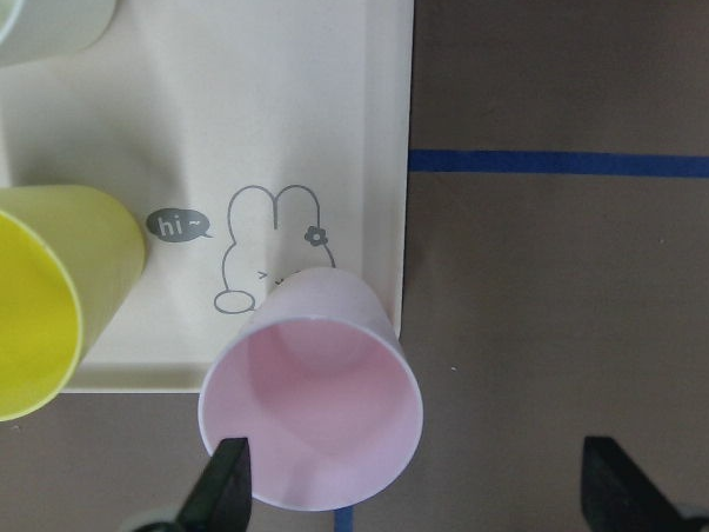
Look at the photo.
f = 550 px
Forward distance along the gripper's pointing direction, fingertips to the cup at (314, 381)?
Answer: About 10.8 centimetres.
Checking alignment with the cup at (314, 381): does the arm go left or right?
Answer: Left.
